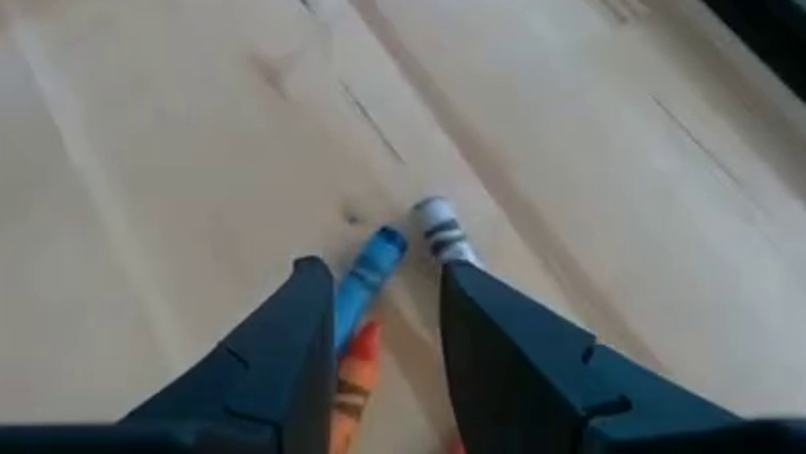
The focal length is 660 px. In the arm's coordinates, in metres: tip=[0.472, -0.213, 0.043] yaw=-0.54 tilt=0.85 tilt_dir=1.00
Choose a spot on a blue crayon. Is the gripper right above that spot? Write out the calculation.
Blue crayon: pixel (377, 258)
Where the gripper would land: (374, 345)
Error right in the picture ≈ 0.001 m
Error up in the picture ≈ 0.020 m
Picture right, in the arm's axes = (cos(yaw), sin(yaw)) = (cos(-0.54), sin(-0.54)) = (0.858, -0.514)
Picture up, in the arm's axes = (-sin(yaw), cos(yaw)) = (0.514, 0.858)
Move = error right × picture right + error up × picture up = 0.001 × (0.858, -0.514) + 0.020 × (0.514, 0.858) = (0.011, 0.017) m
New position = tip + move = (0.472, -0.213) + (0.011, 0.017) = (0.483, -0.196) m
Distance to move = √(0.011² + 0.017²) = 0.02025 m
Lined up (within 0.02 m)? 0.02025 ≥ 0.02, so no
